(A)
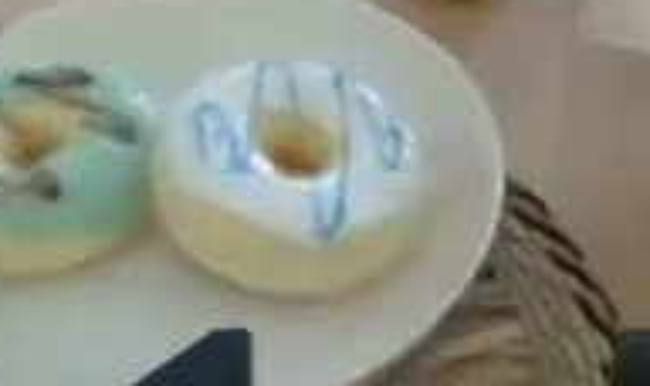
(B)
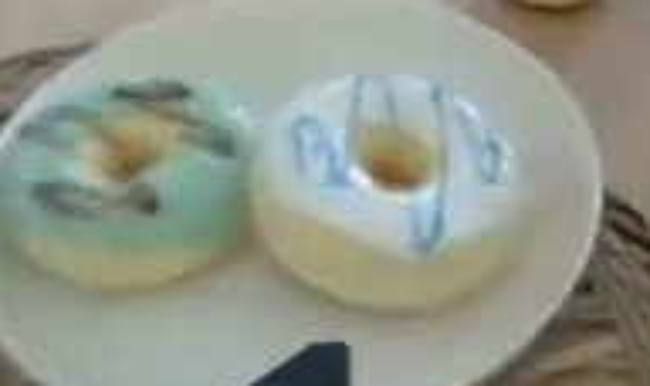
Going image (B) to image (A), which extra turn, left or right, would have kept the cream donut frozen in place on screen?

left

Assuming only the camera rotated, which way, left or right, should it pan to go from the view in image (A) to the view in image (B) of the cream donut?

left

